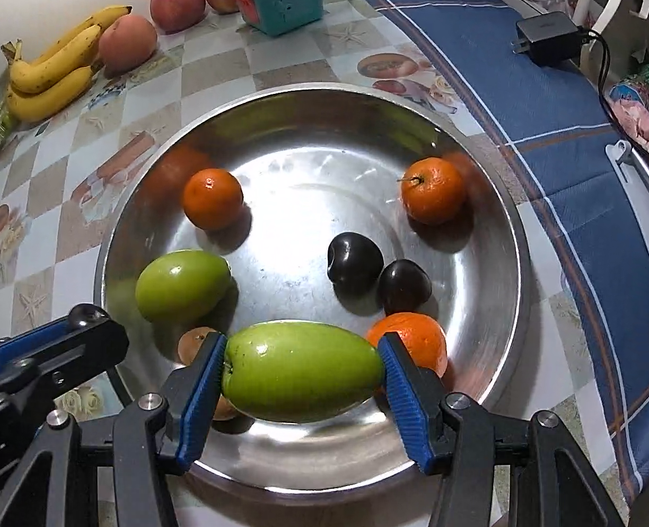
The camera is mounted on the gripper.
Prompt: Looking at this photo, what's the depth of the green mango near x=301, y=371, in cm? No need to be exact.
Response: Somewhere near 9 centimetres.

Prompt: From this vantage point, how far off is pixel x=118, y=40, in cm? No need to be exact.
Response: It's about 24 centimetres away.

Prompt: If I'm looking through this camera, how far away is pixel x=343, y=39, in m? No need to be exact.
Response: Close to 0.26 metres.

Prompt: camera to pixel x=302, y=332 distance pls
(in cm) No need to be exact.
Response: About 10 centimetres from the camera.

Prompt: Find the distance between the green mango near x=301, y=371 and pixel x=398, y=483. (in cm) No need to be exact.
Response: The distance is about 7 centimetres.

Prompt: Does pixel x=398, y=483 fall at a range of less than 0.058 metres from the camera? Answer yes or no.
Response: no

